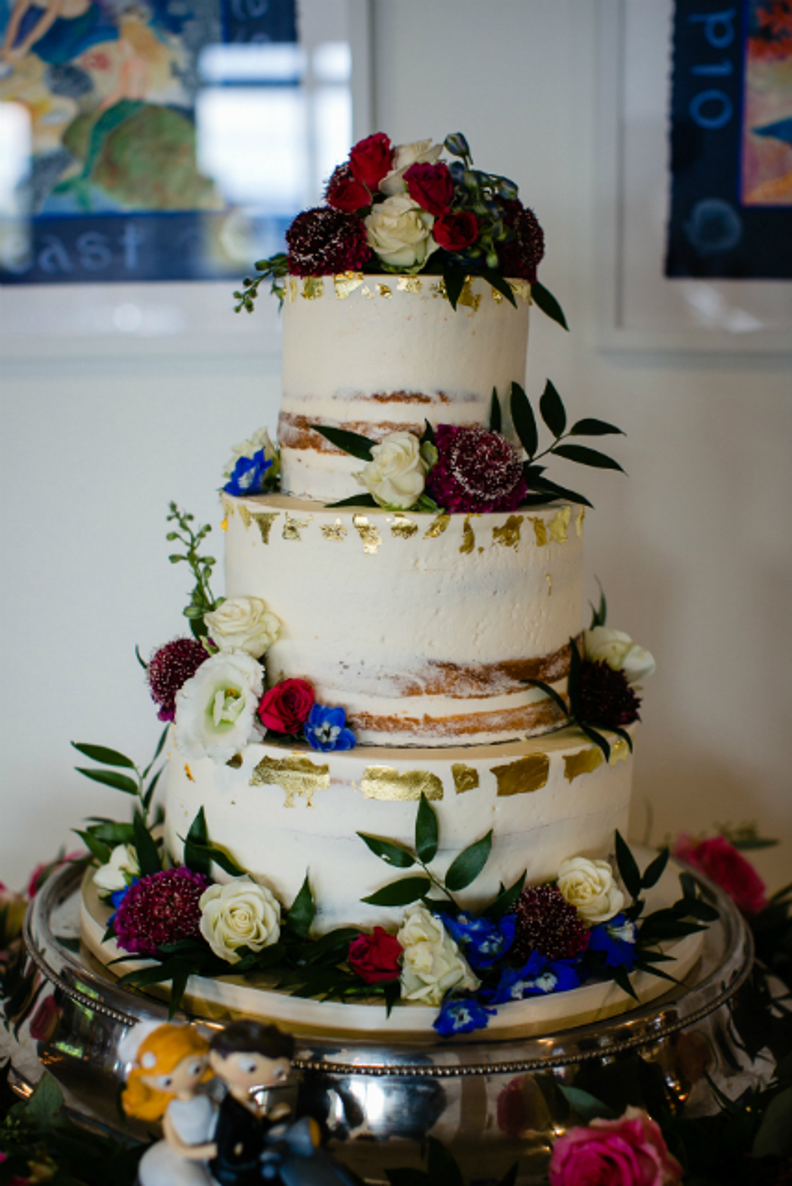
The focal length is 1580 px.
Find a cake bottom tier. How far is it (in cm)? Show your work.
Location: (384, 803)
Edge pixels: (166, 825), (629, 799)
Size in the image = sqrt((629 - 166)**2 + (825 - 799)**2) = 464 px
Real size ~ 28.4 cm
Depth = focal length * real size / size in the image = 1580 * 28.4 / 464 = 96.7 cm
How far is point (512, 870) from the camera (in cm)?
97.4
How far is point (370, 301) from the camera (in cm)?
97.1
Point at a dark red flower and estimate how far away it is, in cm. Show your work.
Location: (475, 471)
Edge pixels: (436, 443), (523, 497)
Size in the image = sqrt((523 - 436)**2 + (497 - 443)**2) = 102 px
Real size ~ 6.2 cm
Depth = focal length * real size / size in the image = 1580 * 6.2 / 102 = 96.0 cm
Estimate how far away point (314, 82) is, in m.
1.354
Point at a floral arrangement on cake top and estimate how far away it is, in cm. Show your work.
Location: (412, 225)
Edge pixels: (293, 225), (538, 225)
Size in the image = 538 - 293 = 245 px
Real size ~ 15.1 cm
Depth = focal length * real size / size in the image = 1580 * 15.1 / 245 = 97.4 cm
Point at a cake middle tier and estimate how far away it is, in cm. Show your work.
Location: (416, 614)
Edge pixels: (227, 566), (568, 651)
Size in the image = sqrt((568 - 227)**2 + (651 - 566)**2) = 351 px
Real size ~ 21.7 cm
Depth = focal length * real size / size in the image = 1580 * 21.7 / 351 = 97.7 cm
